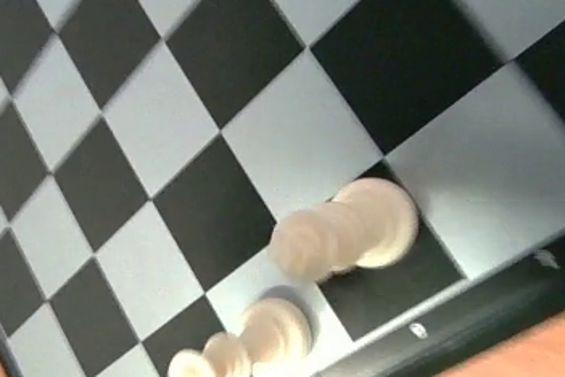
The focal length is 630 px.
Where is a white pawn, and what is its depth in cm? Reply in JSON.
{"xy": [364, 227], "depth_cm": 12.0}
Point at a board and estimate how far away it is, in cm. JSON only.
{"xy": [139, 49], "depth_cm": 17.8}
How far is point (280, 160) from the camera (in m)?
0.155
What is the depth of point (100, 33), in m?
0.187
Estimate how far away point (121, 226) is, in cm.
19.1
